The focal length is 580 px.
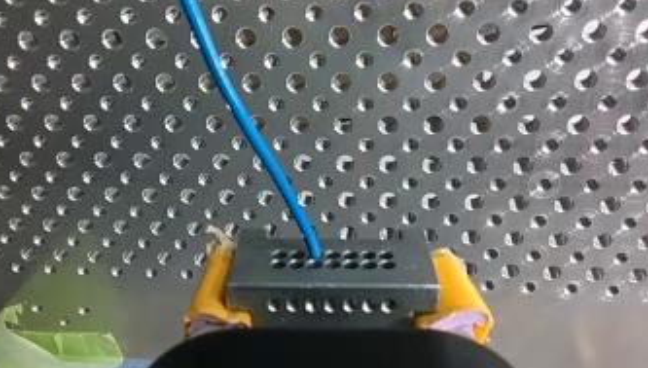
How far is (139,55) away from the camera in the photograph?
0.852 ft

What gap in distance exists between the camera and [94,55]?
0.262 m

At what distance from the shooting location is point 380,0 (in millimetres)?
234

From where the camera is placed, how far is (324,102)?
264mm

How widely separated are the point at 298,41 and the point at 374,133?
52 mm

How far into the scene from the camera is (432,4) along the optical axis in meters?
0.233

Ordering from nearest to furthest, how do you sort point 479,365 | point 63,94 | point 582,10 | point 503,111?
point 479,365
point 582,10
point 503,111
point 63,94

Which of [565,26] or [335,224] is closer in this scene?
[565,26]

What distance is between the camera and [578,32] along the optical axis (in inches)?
9.09

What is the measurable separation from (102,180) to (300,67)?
0.120m

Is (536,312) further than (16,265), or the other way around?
(16,265)

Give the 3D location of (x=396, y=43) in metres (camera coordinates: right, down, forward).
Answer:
(0.030, -0.058, 0.243)

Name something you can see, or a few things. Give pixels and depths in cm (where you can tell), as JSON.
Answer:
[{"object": "grey connector block", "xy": [329, 273], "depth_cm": 11.5}, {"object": "blue cable", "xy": [240, 117]}]

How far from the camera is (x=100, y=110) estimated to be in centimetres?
27.6

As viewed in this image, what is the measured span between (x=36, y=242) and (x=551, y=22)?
0.281 m

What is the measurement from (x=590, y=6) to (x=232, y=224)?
0.623 ft

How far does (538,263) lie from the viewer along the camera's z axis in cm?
28.9

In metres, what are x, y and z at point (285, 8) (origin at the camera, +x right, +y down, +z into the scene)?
(-0.016, -0.072, 0.241)
